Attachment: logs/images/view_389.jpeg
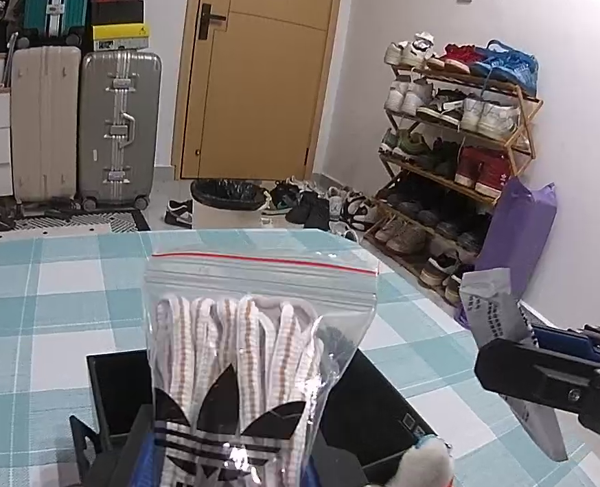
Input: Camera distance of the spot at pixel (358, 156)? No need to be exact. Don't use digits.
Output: Two hundred forty-nine centimetres
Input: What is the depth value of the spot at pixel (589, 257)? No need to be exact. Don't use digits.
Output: One hundred twenty-seven centimetres
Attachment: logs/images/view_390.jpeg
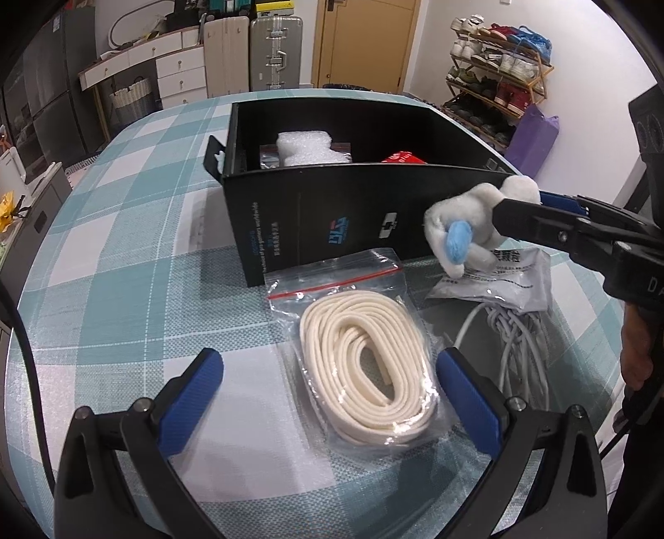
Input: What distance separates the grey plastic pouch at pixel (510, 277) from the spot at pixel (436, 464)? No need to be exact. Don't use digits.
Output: Twelve centimetres
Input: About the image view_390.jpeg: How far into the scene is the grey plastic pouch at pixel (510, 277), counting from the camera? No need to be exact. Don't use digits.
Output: Thirteen centimetres
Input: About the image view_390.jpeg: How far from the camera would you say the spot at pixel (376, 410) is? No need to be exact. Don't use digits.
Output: Nine centimetres
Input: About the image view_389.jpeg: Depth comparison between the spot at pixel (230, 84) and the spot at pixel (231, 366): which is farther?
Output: The spot at pixel (230, 84)
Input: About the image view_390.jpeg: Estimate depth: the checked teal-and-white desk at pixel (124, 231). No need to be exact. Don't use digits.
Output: Sixteen centimetres
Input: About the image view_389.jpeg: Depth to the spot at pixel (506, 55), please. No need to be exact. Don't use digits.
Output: One hundred thirty-six centimetres
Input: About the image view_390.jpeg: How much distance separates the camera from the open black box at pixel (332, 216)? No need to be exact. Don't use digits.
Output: Twelve centimetres
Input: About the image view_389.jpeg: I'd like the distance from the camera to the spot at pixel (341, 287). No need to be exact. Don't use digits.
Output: Thirteen centimetres
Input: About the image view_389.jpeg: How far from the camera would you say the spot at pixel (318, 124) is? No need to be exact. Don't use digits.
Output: Two hundred seventy-two centimetres
